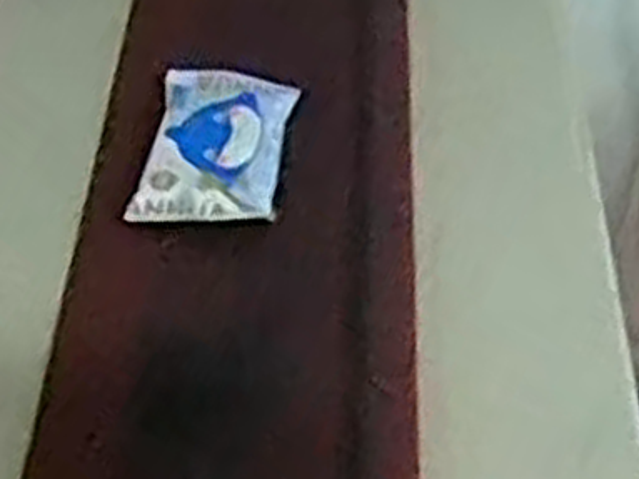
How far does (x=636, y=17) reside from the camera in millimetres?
1376

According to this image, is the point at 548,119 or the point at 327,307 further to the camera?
the point at 548,119

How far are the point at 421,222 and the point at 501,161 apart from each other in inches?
3.38

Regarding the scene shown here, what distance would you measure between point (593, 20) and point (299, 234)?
26.37 inches

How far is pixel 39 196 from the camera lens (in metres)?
0.78

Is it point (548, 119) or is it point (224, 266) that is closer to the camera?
point (224, 266)

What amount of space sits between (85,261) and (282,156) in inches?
5.61

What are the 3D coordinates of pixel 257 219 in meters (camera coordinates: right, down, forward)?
(-0.037, -0.012, 0.795)

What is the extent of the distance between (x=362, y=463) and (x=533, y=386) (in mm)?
100

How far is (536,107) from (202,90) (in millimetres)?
234

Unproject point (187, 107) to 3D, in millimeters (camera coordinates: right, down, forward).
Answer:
(-86, -86, 863)

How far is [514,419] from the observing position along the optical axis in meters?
0.71

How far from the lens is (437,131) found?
871mm

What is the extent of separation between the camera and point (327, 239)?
80.0 centimetres

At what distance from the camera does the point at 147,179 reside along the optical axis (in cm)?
81.4

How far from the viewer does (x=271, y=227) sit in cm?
79.8

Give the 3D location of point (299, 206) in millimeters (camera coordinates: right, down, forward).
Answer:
(-12, -20, 810)

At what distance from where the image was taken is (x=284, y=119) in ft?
2.81

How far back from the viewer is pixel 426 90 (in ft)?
2.96

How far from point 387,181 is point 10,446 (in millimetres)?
284

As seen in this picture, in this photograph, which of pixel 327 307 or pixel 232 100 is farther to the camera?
pixel 232 100
